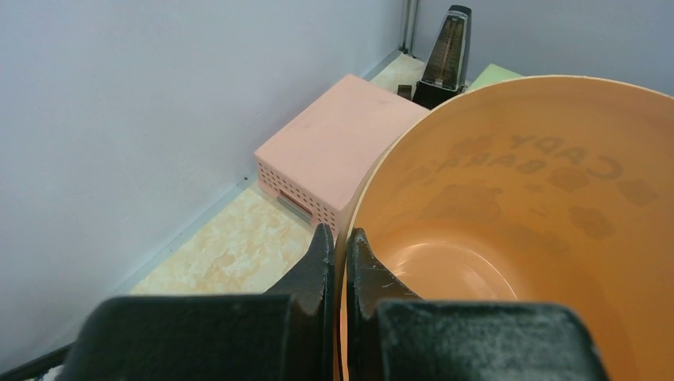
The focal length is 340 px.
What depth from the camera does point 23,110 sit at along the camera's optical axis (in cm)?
34.5

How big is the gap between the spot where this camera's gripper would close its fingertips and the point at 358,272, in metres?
0.06

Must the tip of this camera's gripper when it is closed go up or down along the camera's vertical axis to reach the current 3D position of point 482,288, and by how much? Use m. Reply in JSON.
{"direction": "down", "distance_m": 0.048}

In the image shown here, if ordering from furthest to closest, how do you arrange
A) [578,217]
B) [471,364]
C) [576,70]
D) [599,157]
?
[576,70], [578,217], [599,157], [471,364]

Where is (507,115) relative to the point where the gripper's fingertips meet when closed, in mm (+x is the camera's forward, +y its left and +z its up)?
(40, -92, 61)

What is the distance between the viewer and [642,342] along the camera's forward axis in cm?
19.4

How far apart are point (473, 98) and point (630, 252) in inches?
5.38

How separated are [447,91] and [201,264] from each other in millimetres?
557

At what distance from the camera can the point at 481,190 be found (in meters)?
0.23

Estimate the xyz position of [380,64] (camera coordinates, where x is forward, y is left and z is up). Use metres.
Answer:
(0.852, -0.094, 0.313)

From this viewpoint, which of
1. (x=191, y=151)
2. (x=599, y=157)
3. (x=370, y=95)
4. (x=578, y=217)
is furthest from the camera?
(x=370, y=95)

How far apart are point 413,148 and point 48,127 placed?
407 mm

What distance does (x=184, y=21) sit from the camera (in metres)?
0.43

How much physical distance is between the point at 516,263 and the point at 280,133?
17.96 inches

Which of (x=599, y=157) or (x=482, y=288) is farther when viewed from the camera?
(x=482, y=288)

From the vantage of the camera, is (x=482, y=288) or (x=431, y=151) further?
(x=482, y=288)

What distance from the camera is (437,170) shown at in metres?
0.21

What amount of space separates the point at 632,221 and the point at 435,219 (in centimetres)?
11.2

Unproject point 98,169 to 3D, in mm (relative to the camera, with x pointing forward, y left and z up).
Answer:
(436, 313, 27)

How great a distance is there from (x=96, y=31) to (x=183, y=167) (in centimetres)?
22.7

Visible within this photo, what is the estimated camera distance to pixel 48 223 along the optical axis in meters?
0.42

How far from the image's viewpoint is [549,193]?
0.712 feet

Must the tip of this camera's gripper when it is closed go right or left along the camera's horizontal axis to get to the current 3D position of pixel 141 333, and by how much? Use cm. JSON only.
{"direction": "left", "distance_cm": 1.9}

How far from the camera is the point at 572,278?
0.22m

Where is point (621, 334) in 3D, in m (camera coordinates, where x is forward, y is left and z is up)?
(0.203, -0.167, -0.086)

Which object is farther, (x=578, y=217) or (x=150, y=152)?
(x=150, y=152)

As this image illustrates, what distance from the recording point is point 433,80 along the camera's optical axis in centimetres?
69.4
